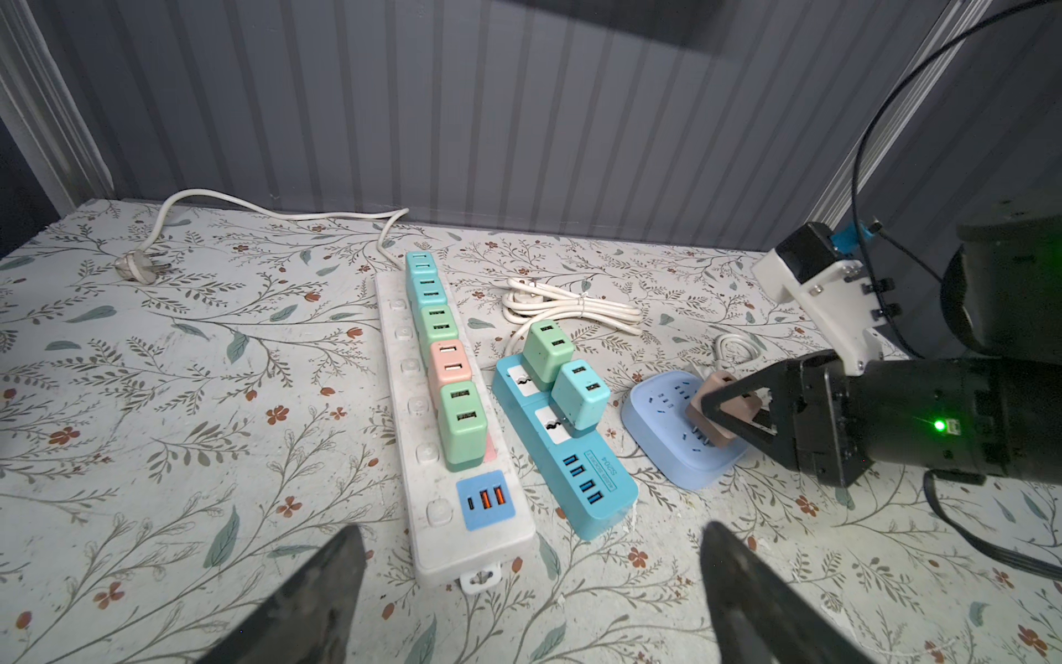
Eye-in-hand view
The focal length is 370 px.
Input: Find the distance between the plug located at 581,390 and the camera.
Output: ~28.3 centimetres
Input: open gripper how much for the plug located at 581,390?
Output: ~4.1 centimetres
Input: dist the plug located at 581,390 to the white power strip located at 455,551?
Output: ~13.1 centimetres
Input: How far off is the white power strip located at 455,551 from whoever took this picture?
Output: ~22.8 centimetres
